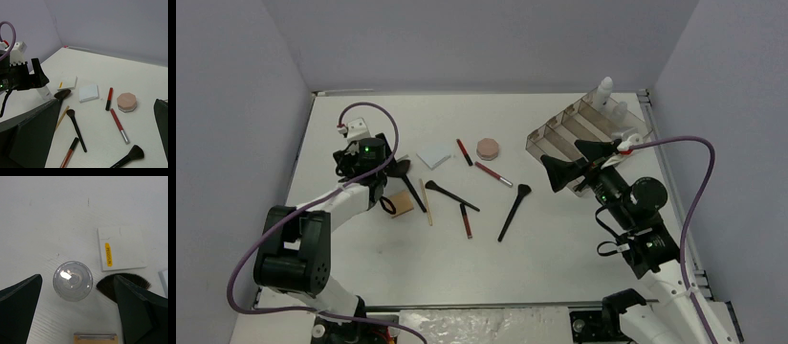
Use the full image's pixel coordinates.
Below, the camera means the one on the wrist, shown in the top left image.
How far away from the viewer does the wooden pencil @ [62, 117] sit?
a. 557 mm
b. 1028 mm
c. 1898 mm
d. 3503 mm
a.
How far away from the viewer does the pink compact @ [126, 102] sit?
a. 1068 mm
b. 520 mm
b.
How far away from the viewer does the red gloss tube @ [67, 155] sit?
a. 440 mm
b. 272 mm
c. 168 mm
a.
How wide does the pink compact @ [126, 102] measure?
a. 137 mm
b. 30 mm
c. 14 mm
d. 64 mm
d.
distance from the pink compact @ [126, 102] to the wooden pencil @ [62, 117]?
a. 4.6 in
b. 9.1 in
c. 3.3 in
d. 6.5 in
b.
